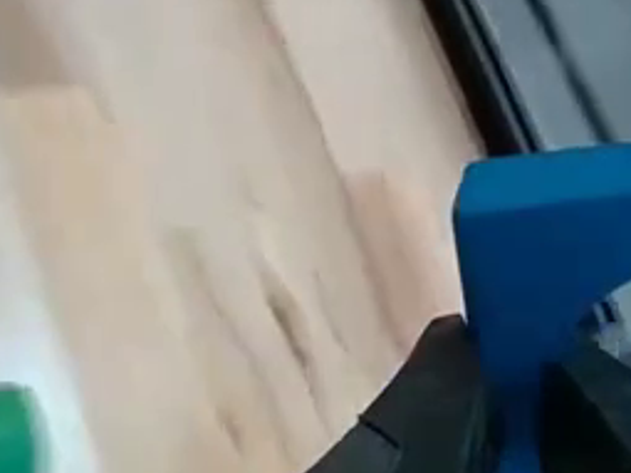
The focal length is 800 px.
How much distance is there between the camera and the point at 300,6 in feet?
1.269

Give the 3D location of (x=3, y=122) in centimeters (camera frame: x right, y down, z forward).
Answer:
(-10.7, -4.0, 29.6)

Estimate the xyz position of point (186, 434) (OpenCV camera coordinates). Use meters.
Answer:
(-0.043, 0.068, 0.285)

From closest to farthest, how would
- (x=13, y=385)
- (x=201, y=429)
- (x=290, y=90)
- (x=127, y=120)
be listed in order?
(x=13, y=385) < (x=201, y=429) < (x=127, y=120) < (x=290, y=90)

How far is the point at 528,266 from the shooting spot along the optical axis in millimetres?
90

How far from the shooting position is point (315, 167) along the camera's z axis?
1.163 ft

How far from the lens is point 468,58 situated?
42.4 cm

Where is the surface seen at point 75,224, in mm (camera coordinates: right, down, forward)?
(-82, -4, 294)

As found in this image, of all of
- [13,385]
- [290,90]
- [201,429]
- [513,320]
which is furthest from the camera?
[290,90]

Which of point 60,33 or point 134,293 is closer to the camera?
point 134,293

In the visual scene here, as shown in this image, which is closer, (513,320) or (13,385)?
(513,320)

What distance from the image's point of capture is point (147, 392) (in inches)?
11.20

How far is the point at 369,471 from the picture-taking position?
6.6 cm

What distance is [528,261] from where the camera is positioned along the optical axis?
9.0 cm

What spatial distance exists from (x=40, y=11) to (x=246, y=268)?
125 millimetres

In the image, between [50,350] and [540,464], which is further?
[50,350]

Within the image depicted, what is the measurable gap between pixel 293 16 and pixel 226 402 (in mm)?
185

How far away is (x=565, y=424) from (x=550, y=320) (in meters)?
0.013

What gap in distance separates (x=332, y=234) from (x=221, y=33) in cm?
10.1

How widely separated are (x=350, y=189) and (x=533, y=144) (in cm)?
11.1

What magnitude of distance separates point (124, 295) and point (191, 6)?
135mm

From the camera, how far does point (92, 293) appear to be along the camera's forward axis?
0.289 meters

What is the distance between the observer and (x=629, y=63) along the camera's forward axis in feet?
7.400
